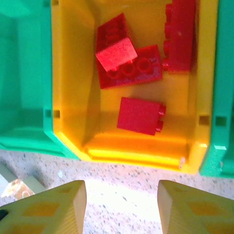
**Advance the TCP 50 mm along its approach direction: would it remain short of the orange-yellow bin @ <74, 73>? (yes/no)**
Yes

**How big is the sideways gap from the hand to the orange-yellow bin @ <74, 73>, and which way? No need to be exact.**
Compared with the fingertips, the orange-yellow bin @ <74, 73> sits off to the side by 0.04 m left.

